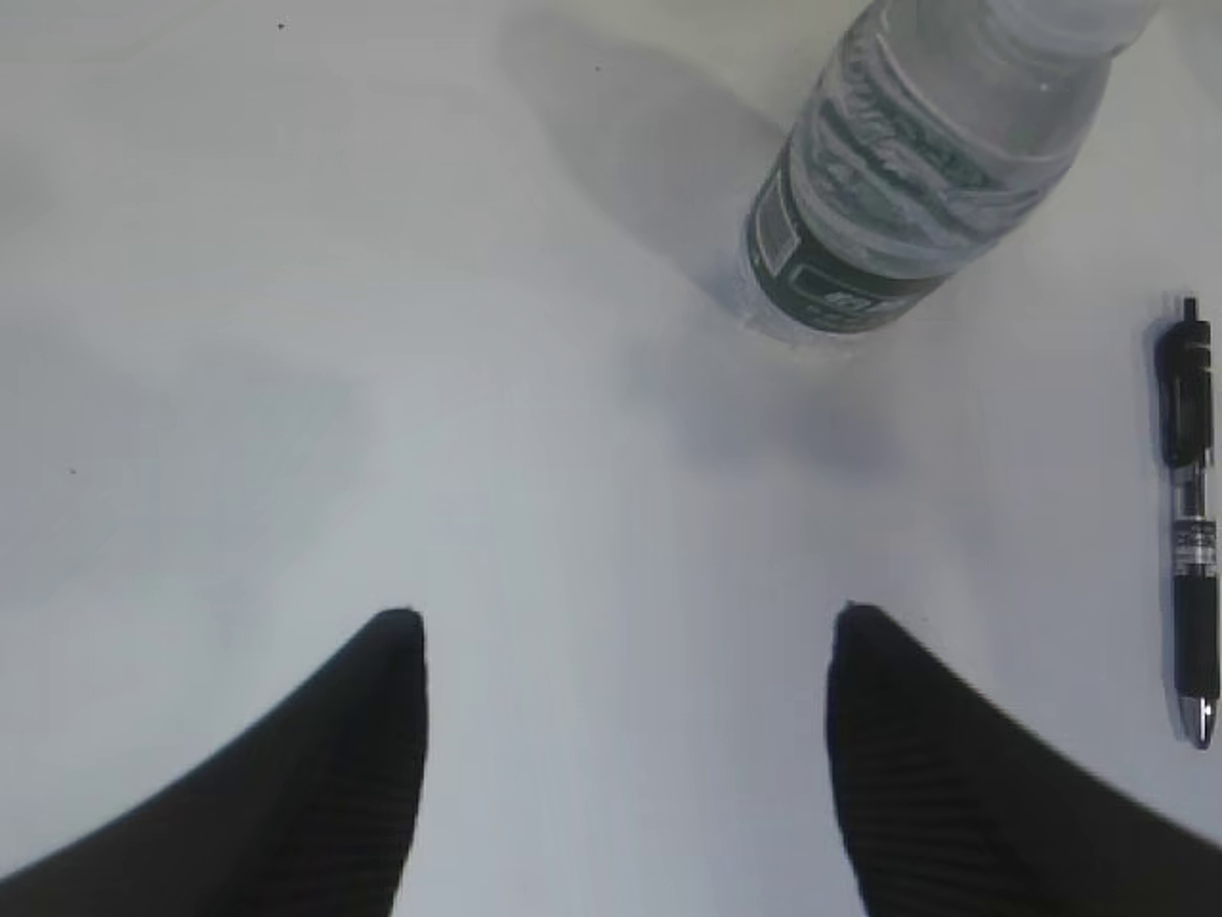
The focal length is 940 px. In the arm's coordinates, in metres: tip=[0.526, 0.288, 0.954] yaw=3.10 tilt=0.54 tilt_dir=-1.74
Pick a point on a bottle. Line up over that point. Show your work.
Bottle: pixel (948, 113)
Going straight down, the gripper lands at: (577, 620)
Gap right in the image ~ 0.064 m
Gap up in the image ~ 0.101 m
Image right, in the arm's axes = (cos(yaw), sin(yaw)) = (cos(3.10), sin(3.10)) = (-0.999, 0.042)
Image up, in the arm's axes = (-sin(yaw), cos(yaw)) = (-0.042, -0.999)
Move = gap right * image right + gap up * image up = 0.064 * (-0.999, 0.042) + 0.101 * (-0.042, -0.999) = (-0.068, -0.098) m
Goal = tip + move = (0.526, 0.288) + (-0.068, -0.098) = (0.458, 0.190) m
Length of the move = sqrt((-0.068)**2 + (-0.098)**2) = 0.119 m
Lined up before moving (within 0.02 m)? 0.119 >= 0.02, so no
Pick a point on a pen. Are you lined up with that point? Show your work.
Pen: pixel (1186, 377)
Going straight down, the gripper lands at: (577, 620)
Gap right in the image ~ 0.191 m
Gap up in the image ~ 0.078 m
Image right, in the arm's axes = (cos(yaw), sin(yaw)) = (cos(3.10), sin(3.10)) = (-0.999, 0.042)
Image up, in the arm's axes = (-sin(yaw), cos(yaw)) = (-0.042, -0.999)
Move = gap right * image right + gap up * image up = 0.191 * (-0.999, 0.042) + 0.078 * (-0.042, -0.999) = (-0.194, -0.070) m
Goal = tip + move = (0.526, 0.288) + (-0.194, -0.070) = (0.332, 0.218) m
Length of the move = sqrt((-0.194)**2 + (-0.070)**2) = 0.206 m
Lined up (within 0.02 m)? 0.206 >= 0.02, so no
